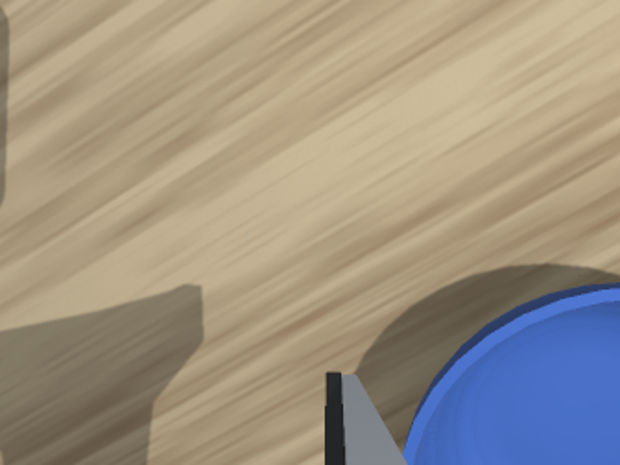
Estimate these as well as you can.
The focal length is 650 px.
Give the depth of pixel x=189, y=412 relative to the camera. Answer in inches.
Roughly 7.7 inches

Between pixel x=436, y=451 and pixel x=373, y=250, how far is it, in inches?
Roughly 2.2 inches

Tell me: pixel x=357, y=238 or pixel x=106, y=458, which is nearer the camera?
Pixel x=357, y=238

what depth is pixel x=440, y=382 at
Answer in inches.
Roughly 6.1 inches

Say how far pixel x=189, y=412 is from pixel x=106, y=458. Answer in inches.
Roughly 1.2 inches

How far is pixel x=436, y=451 from me, looking through this camera, in inches?
Roughly 7.2 inches

distance camera pixel x=362, y=334
Answer in inches.
Roughly 7.3 inches

Does pixel x=373, y=250 fall at a range of less than 17 inches from the camera? Answer yes or no.
Yes

